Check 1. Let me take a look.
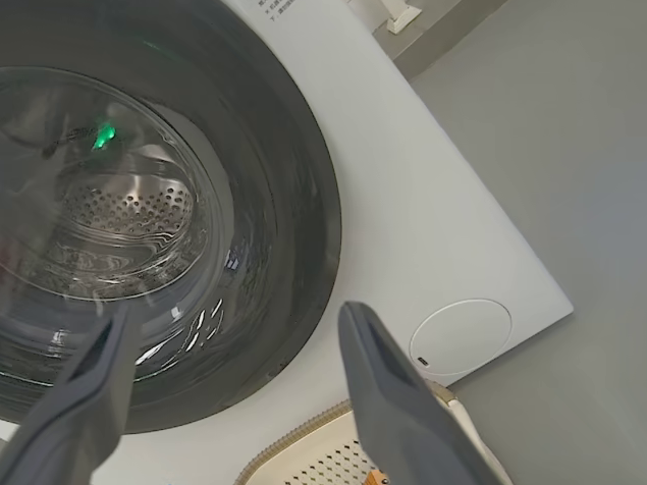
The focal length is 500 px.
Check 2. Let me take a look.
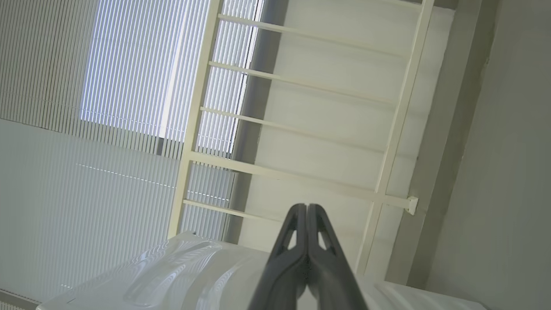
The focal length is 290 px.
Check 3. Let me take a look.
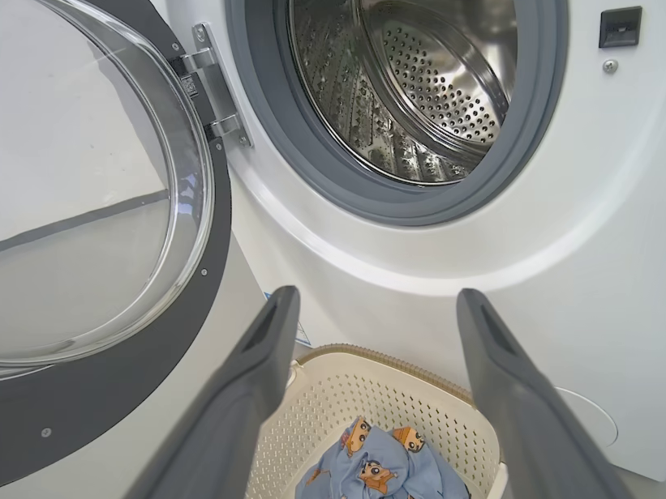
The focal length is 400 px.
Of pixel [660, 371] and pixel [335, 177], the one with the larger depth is pixel [335, 177].
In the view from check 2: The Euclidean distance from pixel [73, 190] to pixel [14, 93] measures 47.9 cm.
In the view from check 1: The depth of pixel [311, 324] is 45.3 cm.
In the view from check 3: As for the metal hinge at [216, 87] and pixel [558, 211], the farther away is the metal hinge at [216, 87].
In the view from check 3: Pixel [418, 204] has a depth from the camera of 38.4 cm.
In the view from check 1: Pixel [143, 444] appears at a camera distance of 56.6 cm.
